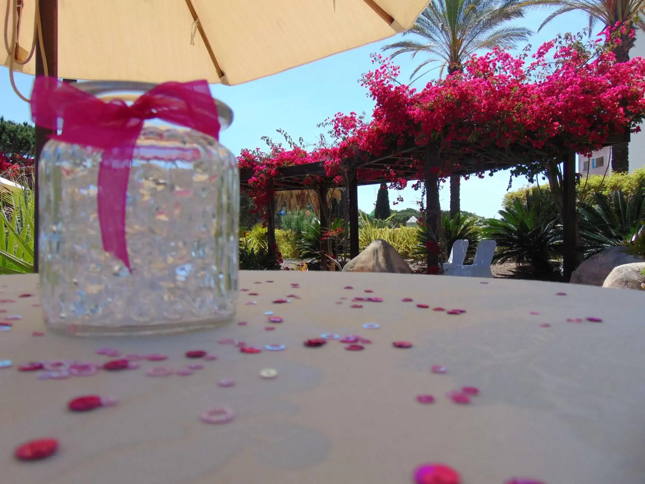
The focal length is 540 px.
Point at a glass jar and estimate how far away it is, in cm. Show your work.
Pixel: (155, 233)
Endpoints: (102, 333), (217, 101)
Span in pixels = sqrt((217 - 102)**2 + (333 - 101)**2) = 259 px
Actual span ~ 12.7 cm
Distance from the camera = focal length * actual span / span in pixels = 540 * 12.7 / 259 = 26.5 cm
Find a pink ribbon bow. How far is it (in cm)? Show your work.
Pixel: (118, 135)
Endpoints: (54, 139), (209, 92)
Span in pixels = sqrt((209 - 54)**2 + (139 - 92)**2) = 162 px
Actual span ~ 7.2 cm
Distance from the camera = focal length * actual span / span in pixels = 540 * 7.2 / 162 = 24.0 cm
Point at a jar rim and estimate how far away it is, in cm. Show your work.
Pixel: (144, 88)
Endpoints: (75, 83), (231, 114)
Span in pixels = sqrt((231 - 75)**2 + (114 - 83)**2) = 159 px
Actual span ~ 7.2 cm
Distance from the camera = focal length * actual span / span in pixels = 540 * 7.2 / 159 = 24.5 cm
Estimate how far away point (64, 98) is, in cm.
23.6
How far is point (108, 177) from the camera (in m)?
0.241
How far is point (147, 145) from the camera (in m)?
0.258
